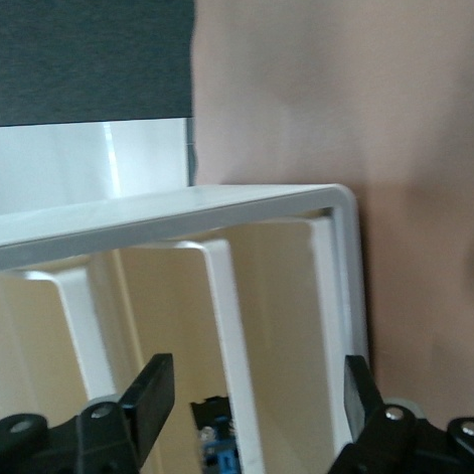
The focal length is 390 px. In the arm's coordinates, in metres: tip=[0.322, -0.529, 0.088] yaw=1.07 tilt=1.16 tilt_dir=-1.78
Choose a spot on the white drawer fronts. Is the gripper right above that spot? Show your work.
White drawer fronts: pixel (229, 322)
Spot straight below the gripper: (429, 327)
Offset right in the image ~ -0.048 m
Offset up in the image ~ 0.001 m
Image right, in the arm's axes = (cos(yaw), sin(yaw)) = (cos(1.07), sin(1.07)) = (0.480, 0.877)
Image up, in the arm's axes = (-sin(yaw), cos(yaw)) = (-0.877, 0.480)
Move = offset right * image right + offset up * image up = -0.048 * (0.480, 0.877) + 0.001 * (-0.877, 0.480) = (-0.024, -0.042) m
New position = tip + move = (0.322, -0.529) + (-0.024, -0.042) = (0.298, -0.571) m
Distance to move = sqrt((-0.024)**2 + (-0.042)**2) = 0.048 m
Lined up (within 0.02 m)? 0.048 >= 0.02, so no
